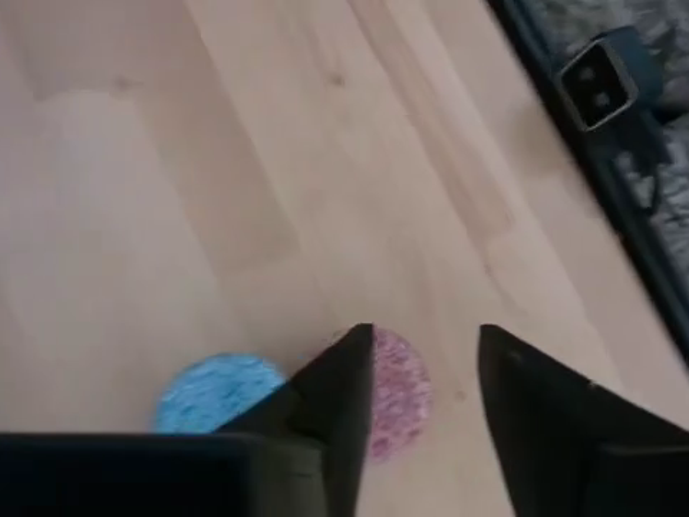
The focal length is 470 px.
depth reading for the glittery pink disc: 0.21 m
glittery blue disc position in the image: (216, 395)
spatial distance the spot at pixel (561, 71) to the spot at pixel (570, 52): 0.03 m
deeper object, the spot at pixel (338, 451) vs the spot at pixel (243, 358): The spot at pixel (243, 358)
